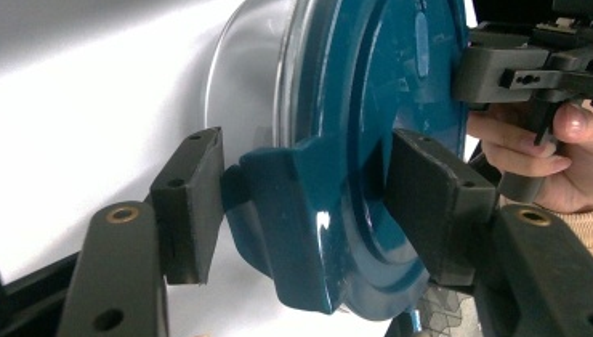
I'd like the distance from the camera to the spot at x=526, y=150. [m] About 0.220 meters from the camera.
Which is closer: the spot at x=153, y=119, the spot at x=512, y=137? The spot at x=153, y=119 is nearer the lens.
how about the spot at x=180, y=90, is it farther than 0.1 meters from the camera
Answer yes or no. Yes.
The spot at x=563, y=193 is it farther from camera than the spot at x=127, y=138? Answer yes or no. Yes.
